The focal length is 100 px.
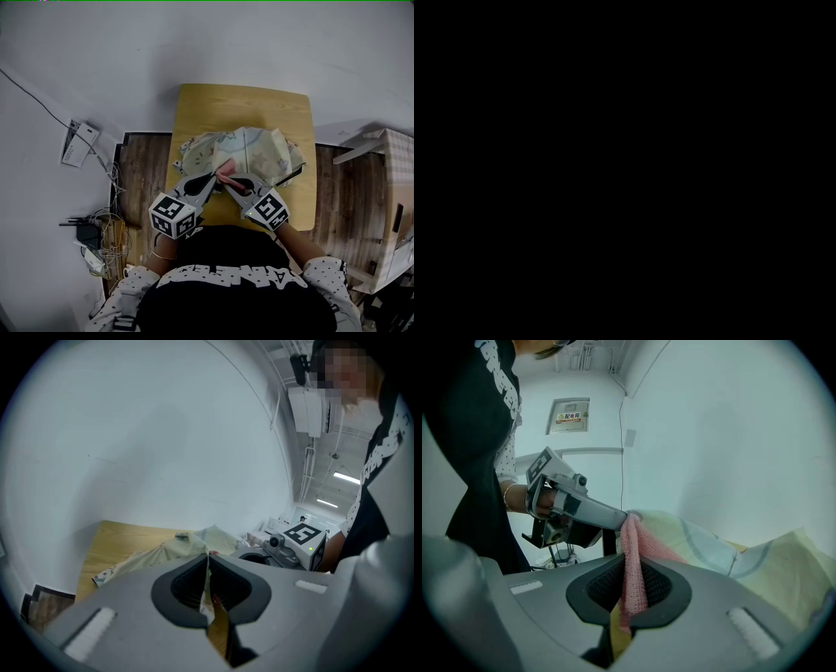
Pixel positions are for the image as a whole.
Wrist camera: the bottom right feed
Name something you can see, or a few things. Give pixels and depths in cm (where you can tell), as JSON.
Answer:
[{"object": "umbrella", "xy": [702, 543]}, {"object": "cloth", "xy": [630, 535], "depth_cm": 10.9}]

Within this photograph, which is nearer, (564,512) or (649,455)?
(564,512)

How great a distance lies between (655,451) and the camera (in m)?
0.682

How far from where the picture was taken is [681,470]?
50.0 centimetres

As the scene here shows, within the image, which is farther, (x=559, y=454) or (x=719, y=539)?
(x=559, y=454)

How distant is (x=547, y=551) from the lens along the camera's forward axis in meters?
0.863

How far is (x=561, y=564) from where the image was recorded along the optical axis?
76.2 centimetres

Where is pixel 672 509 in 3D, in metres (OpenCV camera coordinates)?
(0.277, 0.026, 0.606)

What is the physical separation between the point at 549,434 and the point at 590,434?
0.468 metres

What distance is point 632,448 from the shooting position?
3.353ft

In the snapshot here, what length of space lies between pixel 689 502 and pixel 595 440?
3.415 ft

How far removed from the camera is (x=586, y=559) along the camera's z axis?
1048 mm

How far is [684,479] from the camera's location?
1.608 feet

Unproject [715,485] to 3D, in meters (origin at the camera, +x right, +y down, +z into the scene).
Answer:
(0.367, -0.089, 0.339)

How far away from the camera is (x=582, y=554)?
1030 millimetres

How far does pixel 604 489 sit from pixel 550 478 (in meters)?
0.943

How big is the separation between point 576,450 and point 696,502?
113.2 cm

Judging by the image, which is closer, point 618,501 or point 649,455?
point 649,455
